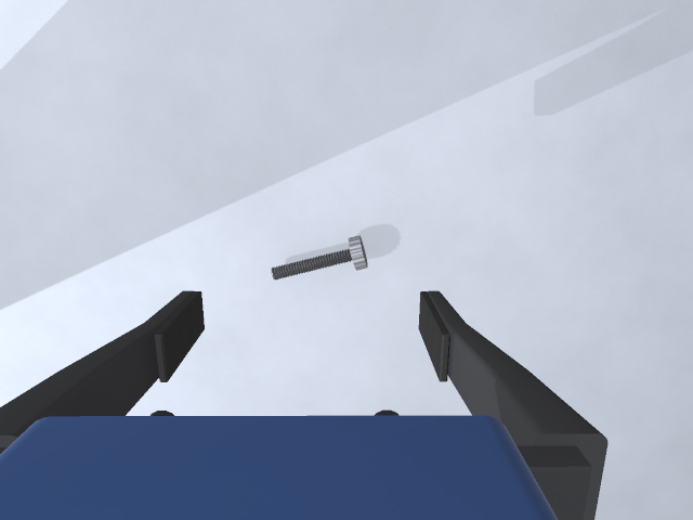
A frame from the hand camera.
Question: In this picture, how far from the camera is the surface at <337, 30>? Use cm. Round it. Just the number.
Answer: 23

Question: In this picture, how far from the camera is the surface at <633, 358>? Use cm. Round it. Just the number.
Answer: 29

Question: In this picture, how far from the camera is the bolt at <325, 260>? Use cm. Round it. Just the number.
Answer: 26

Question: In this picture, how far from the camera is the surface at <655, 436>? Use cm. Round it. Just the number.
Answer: 31

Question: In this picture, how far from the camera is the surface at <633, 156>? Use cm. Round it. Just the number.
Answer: 25

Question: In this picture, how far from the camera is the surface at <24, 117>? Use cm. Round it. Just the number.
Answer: 25

